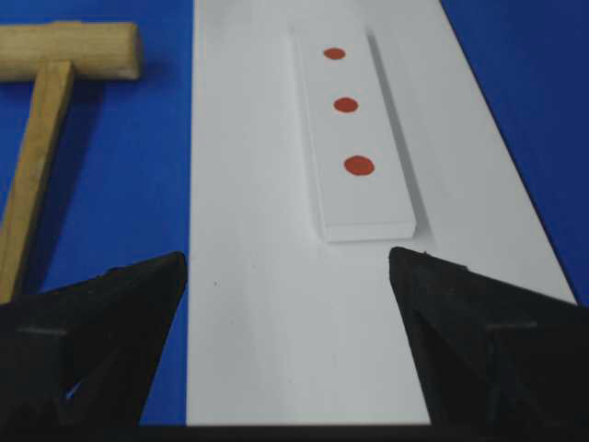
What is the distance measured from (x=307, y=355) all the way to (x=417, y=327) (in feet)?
0.652

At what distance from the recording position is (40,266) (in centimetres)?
36.3

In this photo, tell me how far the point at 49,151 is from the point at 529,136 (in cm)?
34.5

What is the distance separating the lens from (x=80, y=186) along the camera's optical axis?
0.406m

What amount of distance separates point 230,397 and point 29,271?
0.492 ft

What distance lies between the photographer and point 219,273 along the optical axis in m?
0.357

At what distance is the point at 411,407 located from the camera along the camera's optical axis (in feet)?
1.013

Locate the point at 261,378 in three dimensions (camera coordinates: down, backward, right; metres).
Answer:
(0.079, -0.316, -0.015)

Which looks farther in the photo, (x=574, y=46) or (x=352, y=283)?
(x=574, y=46)

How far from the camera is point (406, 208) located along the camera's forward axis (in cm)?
36.7

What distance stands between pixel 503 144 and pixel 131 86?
289 mm

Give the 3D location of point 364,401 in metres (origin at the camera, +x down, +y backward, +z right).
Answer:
(0.089, -0.310, 0.039)

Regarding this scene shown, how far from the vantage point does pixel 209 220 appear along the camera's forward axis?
1.254 feet

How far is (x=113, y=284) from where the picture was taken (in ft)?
0.371

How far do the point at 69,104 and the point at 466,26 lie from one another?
347mm

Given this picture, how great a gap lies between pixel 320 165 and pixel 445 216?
0.289 ft

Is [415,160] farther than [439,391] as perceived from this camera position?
Yes

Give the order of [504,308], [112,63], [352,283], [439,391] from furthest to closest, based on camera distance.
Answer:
[112,63], [352,283], [439,391], [504,308]

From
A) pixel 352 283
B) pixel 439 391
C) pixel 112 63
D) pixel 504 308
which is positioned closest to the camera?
pixel 504 308

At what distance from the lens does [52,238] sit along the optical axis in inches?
14.83

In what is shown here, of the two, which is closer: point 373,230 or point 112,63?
point 373,230

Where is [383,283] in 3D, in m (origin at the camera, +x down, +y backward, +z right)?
(0.032, -0.356, 0.055)

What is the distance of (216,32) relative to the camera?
51.2 cm
